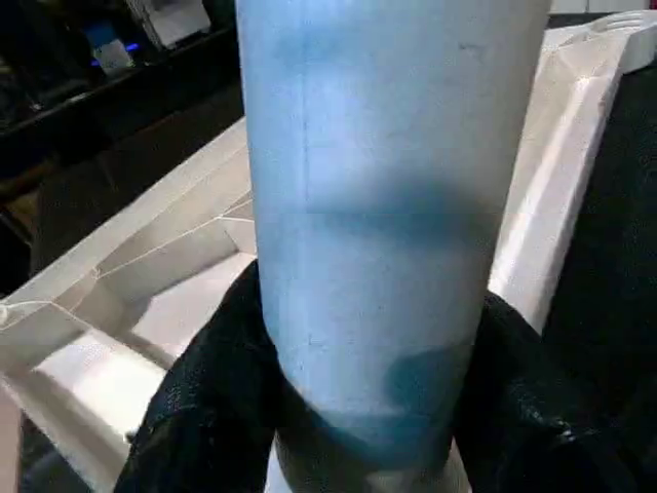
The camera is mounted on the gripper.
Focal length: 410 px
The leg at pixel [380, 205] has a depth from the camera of 2.1 in.
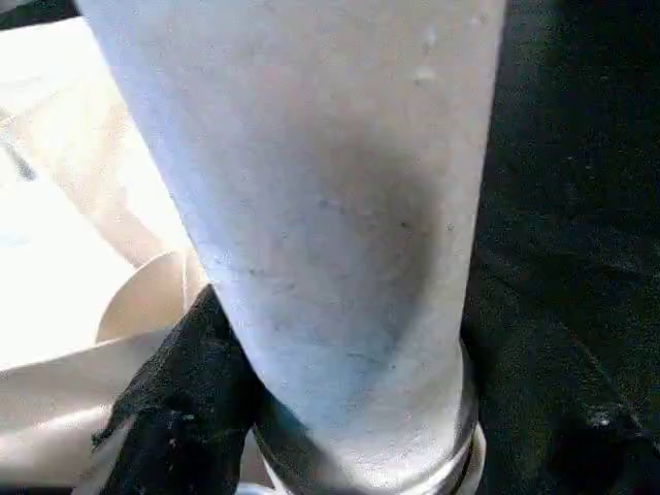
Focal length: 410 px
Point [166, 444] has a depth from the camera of 2.3 in.
